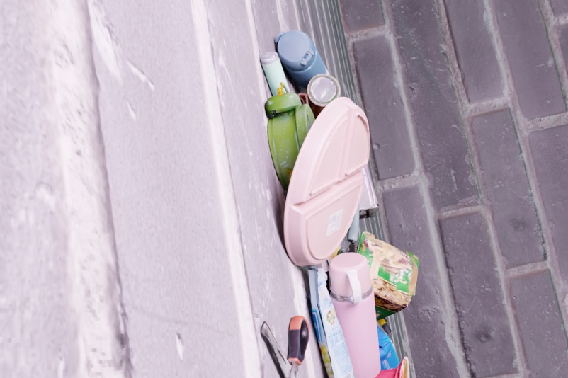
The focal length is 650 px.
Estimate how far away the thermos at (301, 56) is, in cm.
113.7
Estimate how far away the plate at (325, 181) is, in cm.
85.5
